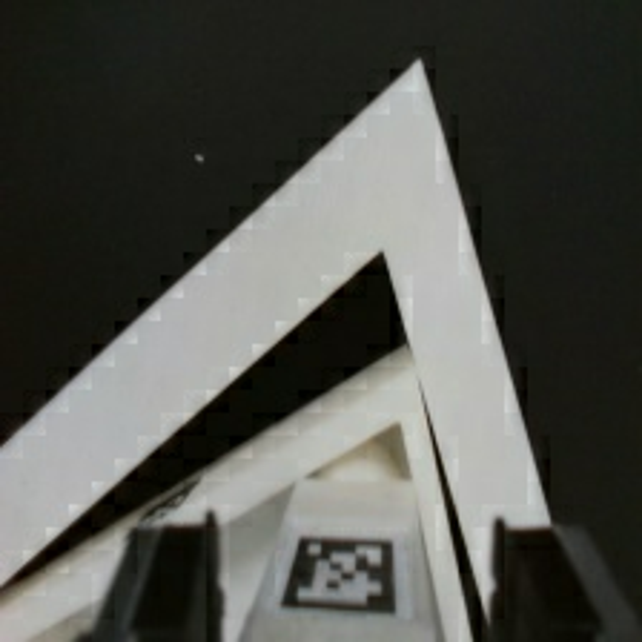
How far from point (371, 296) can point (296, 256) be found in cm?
3.4

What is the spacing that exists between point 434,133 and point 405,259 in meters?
0.018

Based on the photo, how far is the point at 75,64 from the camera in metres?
0.151

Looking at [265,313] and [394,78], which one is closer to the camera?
[265,313]

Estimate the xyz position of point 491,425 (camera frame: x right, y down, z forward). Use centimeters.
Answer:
(4.0, 1.5, 11.1)

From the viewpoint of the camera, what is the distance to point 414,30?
138 mm

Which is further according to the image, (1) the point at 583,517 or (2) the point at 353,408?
(1) the point at 583,517

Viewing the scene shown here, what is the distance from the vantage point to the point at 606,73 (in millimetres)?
132

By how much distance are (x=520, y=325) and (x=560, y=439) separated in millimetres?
23

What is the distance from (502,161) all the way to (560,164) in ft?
0.053

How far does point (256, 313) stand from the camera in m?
0.118

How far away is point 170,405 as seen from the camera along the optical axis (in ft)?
0.401

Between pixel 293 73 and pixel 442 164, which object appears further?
pixel 293 73

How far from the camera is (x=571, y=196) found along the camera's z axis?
13.4 cm

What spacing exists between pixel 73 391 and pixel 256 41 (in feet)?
0.260

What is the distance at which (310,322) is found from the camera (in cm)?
14.4

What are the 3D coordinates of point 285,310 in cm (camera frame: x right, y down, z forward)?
(-1.1, -0.1, 11.7)

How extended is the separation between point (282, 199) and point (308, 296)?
0.051 ft

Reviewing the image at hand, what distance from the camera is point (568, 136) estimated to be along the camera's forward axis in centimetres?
13.4

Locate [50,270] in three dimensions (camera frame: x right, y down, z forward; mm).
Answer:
(-94, -9, 155)

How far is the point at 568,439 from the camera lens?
0.449 ft
